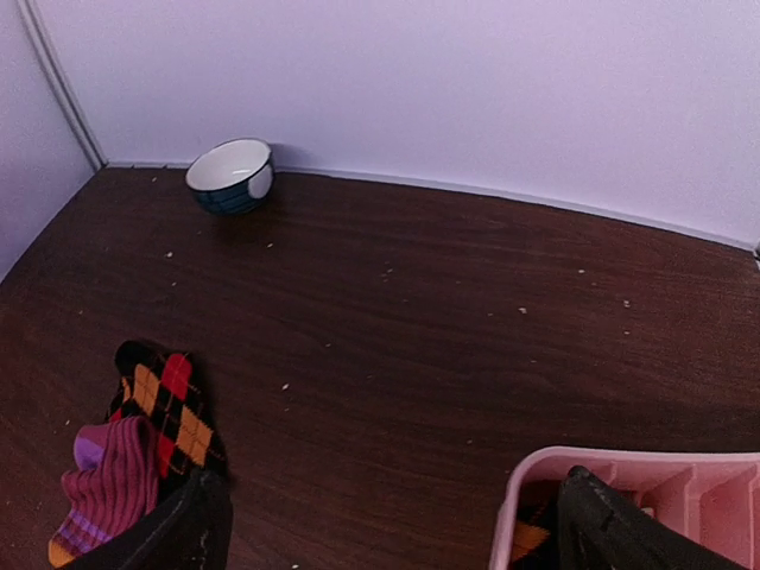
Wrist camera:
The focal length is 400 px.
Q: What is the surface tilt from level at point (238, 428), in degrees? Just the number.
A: 0
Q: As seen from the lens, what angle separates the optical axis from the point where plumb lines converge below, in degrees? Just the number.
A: 39
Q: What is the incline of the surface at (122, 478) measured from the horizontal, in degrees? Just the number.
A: 27
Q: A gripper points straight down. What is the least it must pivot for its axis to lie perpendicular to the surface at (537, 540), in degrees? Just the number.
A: 24
